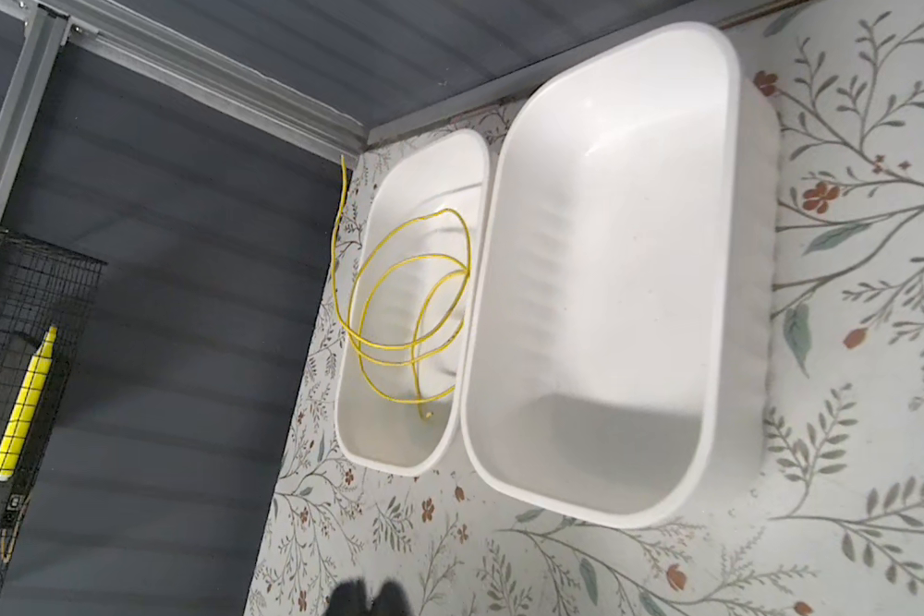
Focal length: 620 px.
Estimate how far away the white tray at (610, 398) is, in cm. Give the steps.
Physical size ≈ 16.5 cm
Edge pixels: (481, 263), (770, 282)
Size in pixels = √((770 - 481)² + (282 - 263)²) = 290 px
Depth = focal length × physical size / size in pixels = 620 × 16.5 / 290 = 35.3 cm
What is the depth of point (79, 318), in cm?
67.2
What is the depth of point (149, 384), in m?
0.717
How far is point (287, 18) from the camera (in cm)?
60.9
